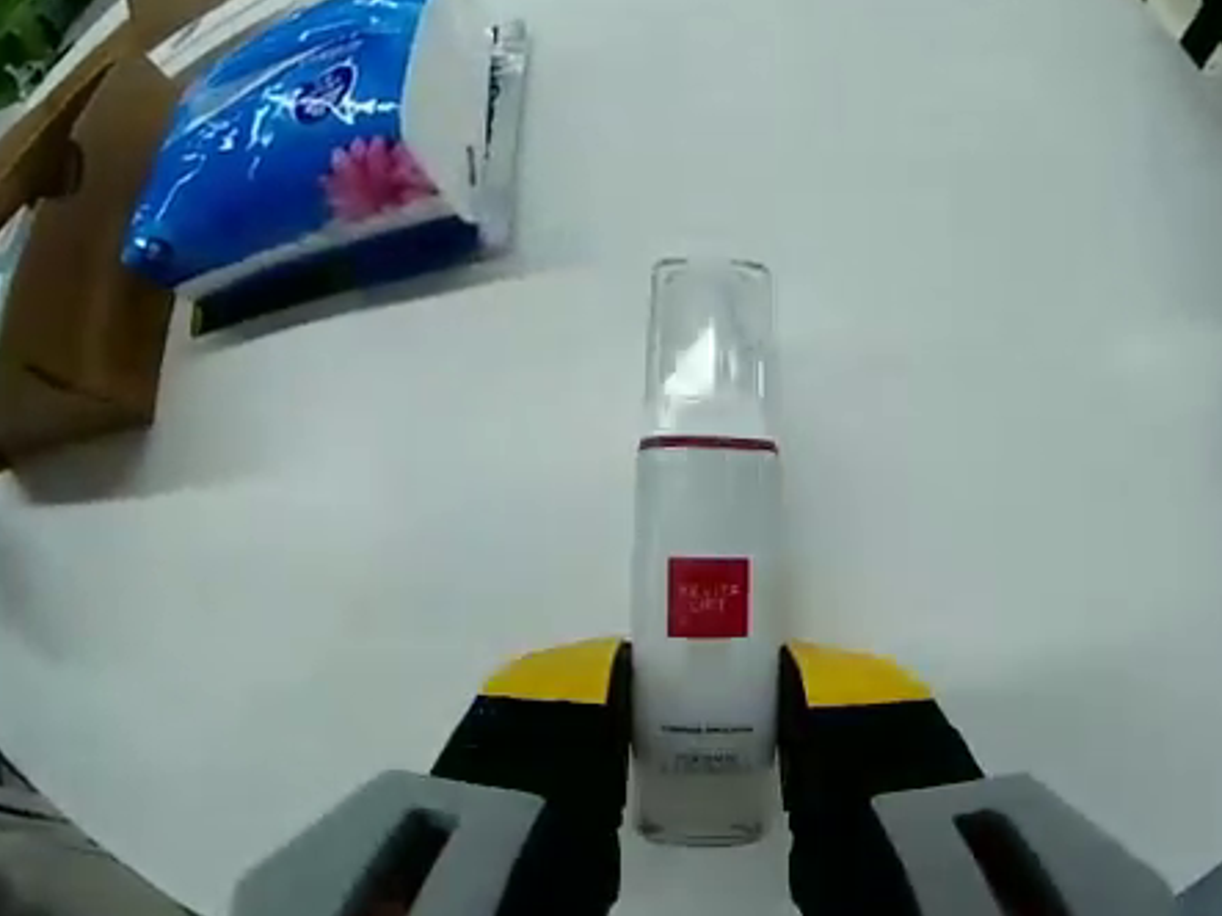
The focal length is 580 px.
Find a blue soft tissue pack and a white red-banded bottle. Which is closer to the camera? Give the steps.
Blue soft tissue pack: at (332, 139), depth ~ 12.4 cm
White red-banded bottle: at (707, 633), depth ~ 9.4 cm
Depths: 9.4 < 12.4
Closer: white red-banded bottle
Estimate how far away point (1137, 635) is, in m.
0.119
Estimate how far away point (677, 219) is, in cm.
17.1
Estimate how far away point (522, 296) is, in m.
0.166
